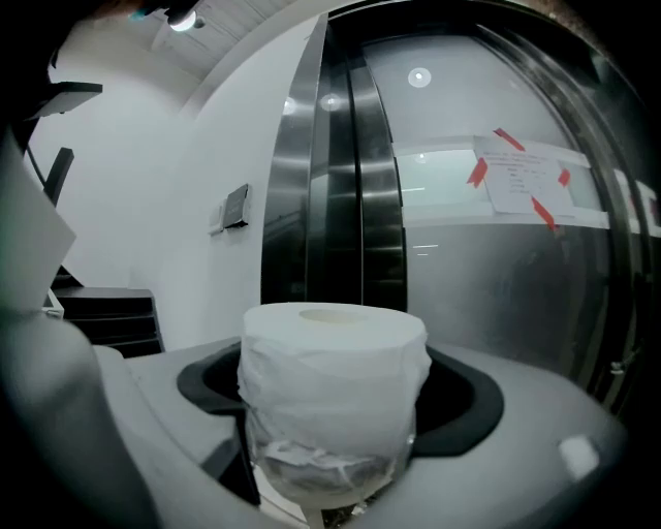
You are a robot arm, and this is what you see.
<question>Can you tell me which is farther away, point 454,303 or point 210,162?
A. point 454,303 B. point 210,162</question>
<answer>B</answer>
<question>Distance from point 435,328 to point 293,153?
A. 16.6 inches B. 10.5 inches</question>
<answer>A</answer>
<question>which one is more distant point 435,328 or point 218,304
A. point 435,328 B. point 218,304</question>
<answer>B</answer>
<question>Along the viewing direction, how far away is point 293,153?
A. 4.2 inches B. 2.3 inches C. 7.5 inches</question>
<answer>C</answer>
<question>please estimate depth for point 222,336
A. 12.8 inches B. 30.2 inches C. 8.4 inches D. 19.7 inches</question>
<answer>A</answer>
